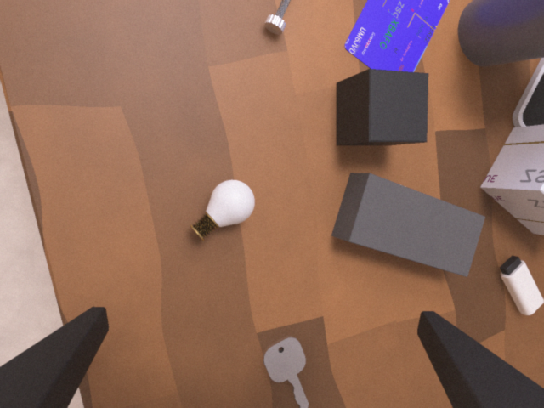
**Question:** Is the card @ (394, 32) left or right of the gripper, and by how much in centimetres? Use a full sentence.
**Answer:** The sideways correction needed to align the end effector with the card @ (394, 32) is 8.7 cm to the right.

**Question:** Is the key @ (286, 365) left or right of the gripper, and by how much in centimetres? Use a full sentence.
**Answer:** The sideways correction needed to align the end effector with the key @ (286, 365) is 1.3 cm to the right.

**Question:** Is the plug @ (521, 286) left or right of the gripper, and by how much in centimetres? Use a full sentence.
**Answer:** The sideways correction needed to align the end effector with the plug @ (521, 286) is 20.0 cm to the right.

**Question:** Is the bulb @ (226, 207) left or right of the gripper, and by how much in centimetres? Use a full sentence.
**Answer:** The sideways correction needed to align the end effector with the bulb @ (226, 207) is 2.2 cm to the left.

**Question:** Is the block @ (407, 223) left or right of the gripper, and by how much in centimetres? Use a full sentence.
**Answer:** The sideways correction needed to align the end effector with the block @ (407, 223) is 9.1 cm to the right.

